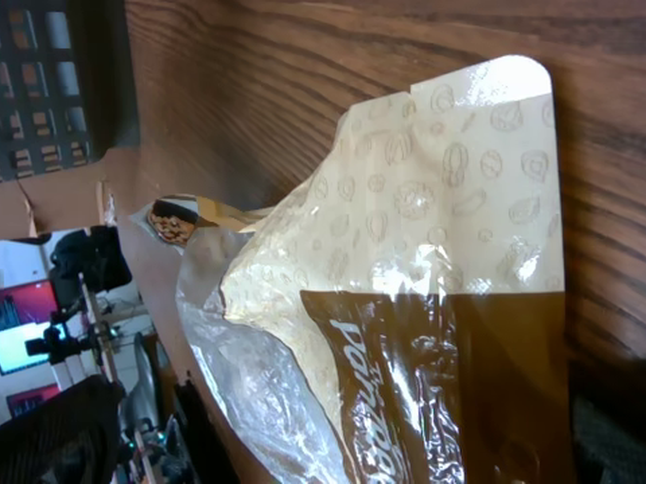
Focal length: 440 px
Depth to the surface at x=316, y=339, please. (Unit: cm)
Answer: 11.9 cm
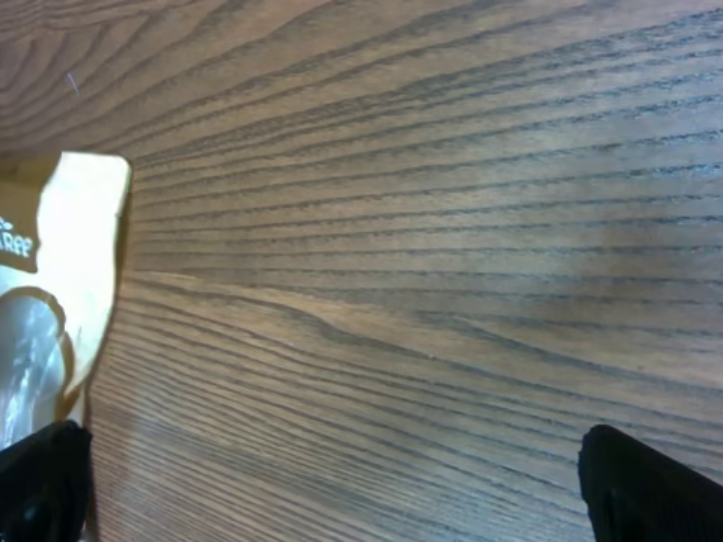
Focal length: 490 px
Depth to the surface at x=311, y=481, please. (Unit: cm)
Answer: 19.5 cm
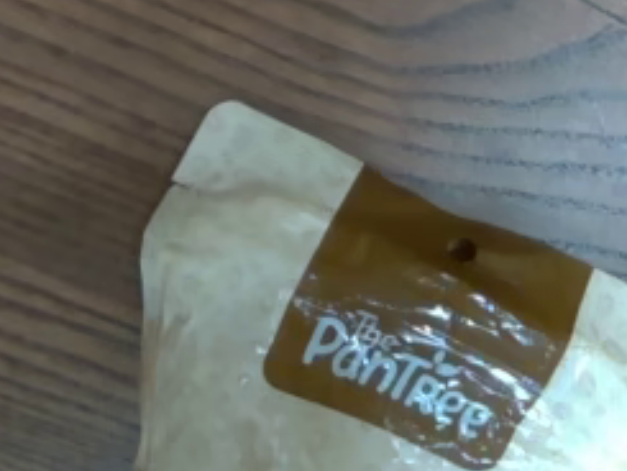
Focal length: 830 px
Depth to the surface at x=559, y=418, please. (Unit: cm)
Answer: 21.4 cm
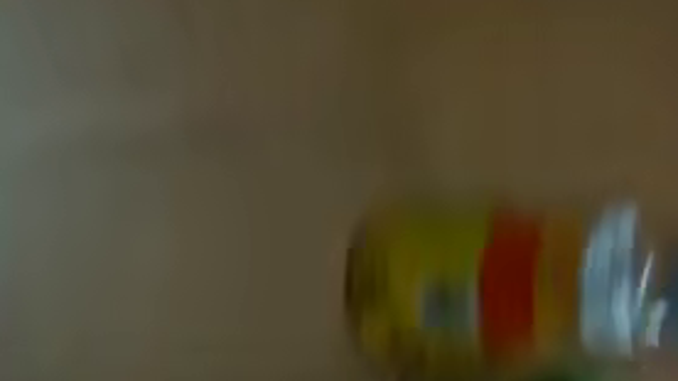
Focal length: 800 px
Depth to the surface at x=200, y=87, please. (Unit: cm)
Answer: 33.1 cm
